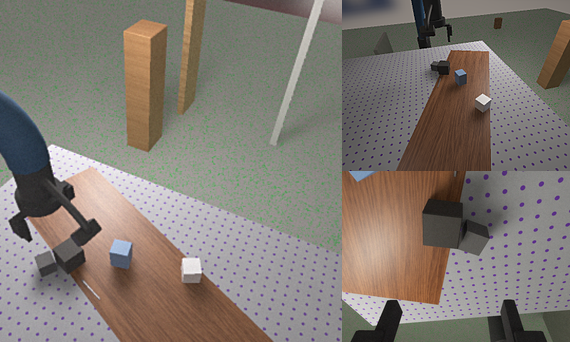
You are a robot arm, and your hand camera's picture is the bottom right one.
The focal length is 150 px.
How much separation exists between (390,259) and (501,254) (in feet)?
0.690

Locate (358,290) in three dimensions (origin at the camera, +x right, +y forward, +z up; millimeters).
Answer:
(-230, 364, -80)

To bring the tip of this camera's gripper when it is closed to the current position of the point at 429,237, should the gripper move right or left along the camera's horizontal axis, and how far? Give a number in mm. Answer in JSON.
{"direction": "left", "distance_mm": 31}

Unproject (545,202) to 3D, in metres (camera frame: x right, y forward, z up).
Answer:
(0.127, 0.219, 0.076)

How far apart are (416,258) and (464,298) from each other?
15.7 cm

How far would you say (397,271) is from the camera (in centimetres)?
31.8

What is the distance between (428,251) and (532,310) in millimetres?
309

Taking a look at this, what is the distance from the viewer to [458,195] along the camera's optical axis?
21.7 centimetres

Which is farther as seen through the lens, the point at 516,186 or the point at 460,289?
the point at 460,289

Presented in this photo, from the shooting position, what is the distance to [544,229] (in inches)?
9.70

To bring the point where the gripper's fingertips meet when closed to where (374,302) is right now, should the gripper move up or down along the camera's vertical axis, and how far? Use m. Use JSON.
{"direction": "down", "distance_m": 0.073}

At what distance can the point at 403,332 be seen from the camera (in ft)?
7.761

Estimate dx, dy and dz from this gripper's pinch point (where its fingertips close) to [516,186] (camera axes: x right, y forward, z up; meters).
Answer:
(0.087, 0.069, 0.137)

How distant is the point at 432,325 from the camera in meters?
2.204

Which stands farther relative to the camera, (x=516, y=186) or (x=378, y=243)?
(x=378, y=243)

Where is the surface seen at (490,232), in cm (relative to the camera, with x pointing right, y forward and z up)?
(5.7, 25.3, 4.0)

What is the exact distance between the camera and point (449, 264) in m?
0.302

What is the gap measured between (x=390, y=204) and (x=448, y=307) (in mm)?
281

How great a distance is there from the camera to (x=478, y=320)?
206.0 cm

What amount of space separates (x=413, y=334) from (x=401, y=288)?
2408 mm

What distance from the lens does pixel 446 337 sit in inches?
95.38

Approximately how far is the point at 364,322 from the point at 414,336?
2.522 feet

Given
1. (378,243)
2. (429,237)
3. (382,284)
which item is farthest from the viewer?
(382,284)

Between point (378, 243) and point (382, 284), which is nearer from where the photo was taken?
point (378, 243)

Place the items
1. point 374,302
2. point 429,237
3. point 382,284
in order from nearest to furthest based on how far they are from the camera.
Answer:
point 429,237 < point 382,284 < point 374,302

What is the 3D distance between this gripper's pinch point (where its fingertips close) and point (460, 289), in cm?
21.5

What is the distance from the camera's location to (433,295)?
36.7cm
